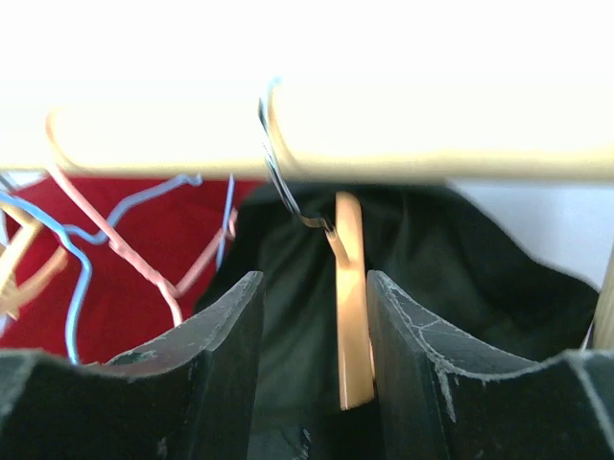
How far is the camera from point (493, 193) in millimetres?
395

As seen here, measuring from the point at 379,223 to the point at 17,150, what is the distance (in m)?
0.165

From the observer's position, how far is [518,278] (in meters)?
0.200

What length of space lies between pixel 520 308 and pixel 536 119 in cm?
13.9

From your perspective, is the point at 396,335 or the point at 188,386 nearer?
the point at 188,386

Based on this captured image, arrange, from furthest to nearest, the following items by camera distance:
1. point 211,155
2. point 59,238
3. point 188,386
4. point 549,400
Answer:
point 59,238 > point 211,155 > point 188,386 > point 549,400

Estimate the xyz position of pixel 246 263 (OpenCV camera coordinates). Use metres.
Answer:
(-0.032, 0.018, 0.225)

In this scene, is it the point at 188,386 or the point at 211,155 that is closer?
the point at 188,386

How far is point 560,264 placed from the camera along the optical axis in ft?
1.390

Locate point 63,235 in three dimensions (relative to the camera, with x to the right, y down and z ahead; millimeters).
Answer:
(-162, 4, 280)

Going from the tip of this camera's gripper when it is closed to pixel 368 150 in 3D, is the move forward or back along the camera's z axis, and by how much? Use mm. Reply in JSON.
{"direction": "back", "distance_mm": 38}

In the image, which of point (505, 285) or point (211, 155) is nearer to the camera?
point (211, 155)

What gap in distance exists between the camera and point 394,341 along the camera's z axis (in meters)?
0.091

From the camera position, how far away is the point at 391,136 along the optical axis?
10.7cm

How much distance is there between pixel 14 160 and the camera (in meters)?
0.186

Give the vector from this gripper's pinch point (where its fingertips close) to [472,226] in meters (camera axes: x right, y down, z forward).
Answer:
(0.080, -0.019, 0.055)

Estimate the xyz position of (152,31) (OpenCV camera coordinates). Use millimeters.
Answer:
(-151, -195, 410)

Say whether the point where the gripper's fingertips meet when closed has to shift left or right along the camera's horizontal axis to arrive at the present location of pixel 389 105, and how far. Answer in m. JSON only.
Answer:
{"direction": "right", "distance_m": 0.019}

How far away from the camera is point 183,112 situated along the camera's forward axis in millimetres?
138

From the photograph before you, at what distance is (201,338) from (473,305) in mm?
158

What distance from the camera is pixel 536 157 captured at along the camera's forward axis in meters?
0.094

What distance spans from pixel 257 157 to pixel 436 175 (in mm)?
53

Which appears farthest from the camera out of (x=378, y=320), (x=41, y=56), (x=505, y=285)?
(x=41, y=56)

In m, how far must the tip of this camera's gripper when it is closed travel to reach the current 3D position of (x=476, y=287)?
0.100

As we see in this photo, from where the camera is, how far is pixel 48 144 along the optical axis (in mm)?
170

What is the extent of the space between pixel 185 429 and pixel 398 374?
0.143 ft

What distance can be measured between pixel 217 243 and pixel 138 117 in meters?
0.259
